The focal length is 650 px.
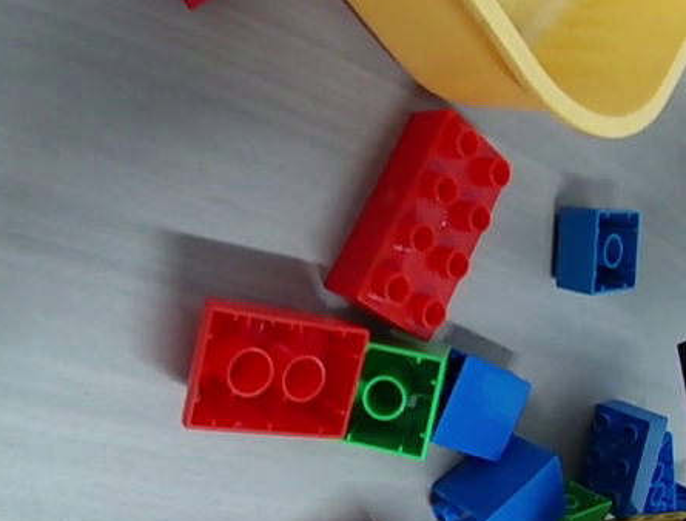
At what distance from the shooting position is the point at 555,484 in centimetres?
22.5

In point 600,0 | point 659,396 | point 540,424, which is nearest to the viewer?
point 600,0

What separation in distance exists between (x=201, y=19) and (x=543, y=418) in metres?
0.20

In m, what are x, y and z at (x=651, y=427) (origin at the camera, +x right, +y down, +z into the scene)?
(0.139, 0.071, 0.257)

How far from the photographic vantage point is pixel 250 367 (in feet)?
0.54

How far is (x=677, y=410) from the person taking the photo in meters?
0.34

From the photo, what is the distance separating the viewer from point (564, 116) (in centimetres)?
14.9

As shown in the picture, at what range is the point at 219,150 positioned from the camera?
0.17 metres

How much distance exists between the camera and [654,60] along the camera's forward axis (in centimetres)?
18.0

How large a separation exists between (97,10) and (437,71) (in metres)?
0.10

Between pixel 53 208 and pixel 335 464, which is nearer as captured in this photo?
pixel 53 208

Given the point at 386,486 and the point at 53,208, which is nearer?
the point at 53,208

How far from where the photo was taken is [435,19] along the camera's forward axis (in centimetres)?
15.5

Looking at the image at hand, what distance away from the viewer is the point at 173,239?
0.17 meters

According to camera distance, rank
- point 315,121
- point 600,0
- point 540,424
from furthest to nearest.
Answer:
point 540,424 > point 600,0 > point 315,121

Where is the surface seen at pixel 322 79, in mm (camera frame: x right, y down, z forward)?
(-5, -54, 187)

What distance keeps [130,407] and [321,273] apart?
0.07m

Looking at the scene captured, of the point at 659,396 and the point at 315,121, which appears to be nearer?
the point at 315,121

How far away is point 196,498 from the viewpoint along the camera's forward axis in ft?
0.59

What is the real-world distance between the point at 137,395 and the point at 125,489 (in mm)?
29

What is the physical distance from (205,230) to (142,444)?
0.06m

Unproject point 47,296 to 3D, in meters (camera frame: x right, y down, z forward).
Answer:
(-0.075, 0.008, 0.153)

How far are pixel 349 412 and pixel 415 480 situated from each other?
0.07m
